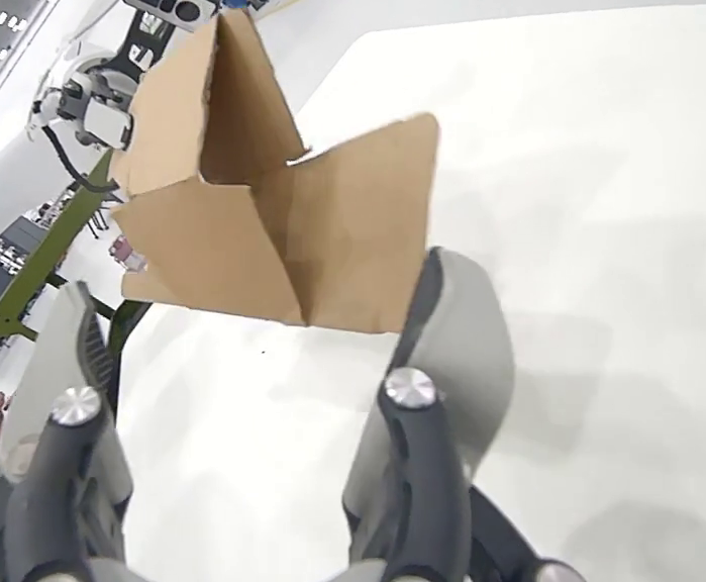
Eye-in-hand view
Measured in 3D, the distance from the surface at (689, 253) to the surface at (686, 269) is 0.8 cm.
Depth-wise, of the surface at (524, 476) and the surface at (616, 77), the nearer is the surface at (524, 476).
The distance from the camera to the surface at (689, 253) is 22.1 cm.
